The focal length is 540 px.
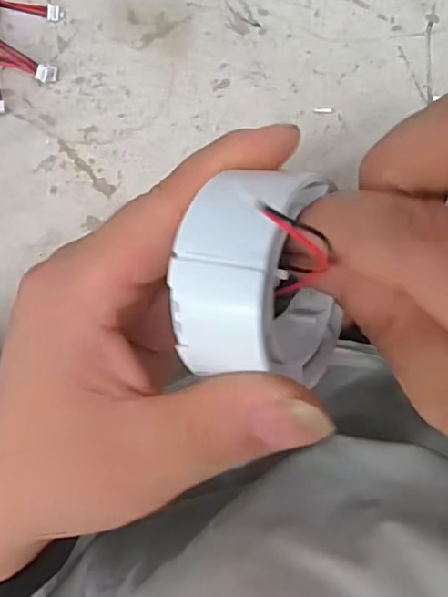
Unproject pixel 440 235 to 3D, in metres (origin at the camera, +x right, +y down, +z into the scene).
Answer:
(0.039, -0.012, 0.096)

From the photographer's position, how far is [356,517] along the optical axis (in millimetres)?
217

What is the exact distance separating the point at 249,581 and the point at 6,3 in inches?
9.29

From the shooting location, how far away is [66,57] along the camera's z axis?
0.720ft

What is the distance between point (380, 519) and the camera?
21.3 cm

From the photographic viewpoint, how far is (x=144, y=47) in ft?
0.715

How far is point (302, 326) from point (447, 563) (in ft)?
0.357

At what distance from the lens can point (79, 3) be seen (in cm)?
21.6

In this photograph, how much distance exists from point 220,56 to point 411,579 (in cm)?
20.6

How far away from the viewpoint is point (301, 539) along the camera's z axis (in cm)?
20.6

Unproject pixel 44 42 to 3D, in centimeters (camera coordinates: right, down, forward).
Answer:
(-7.4, -10.7, 21.8)

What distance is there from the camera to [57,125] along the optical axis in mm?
224

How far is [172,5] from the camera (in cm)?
21.5

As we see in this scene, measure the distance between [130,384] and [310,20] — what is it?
0.169 m

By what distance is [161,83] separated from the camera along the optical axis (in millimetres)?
220

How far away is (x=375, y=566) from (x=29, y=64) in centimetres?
22.6

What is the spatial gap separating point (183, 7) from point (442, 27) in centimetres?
11.0

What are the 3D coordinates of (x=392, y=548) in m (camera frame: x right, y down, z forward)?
(0.060, 0.086, 0.200)
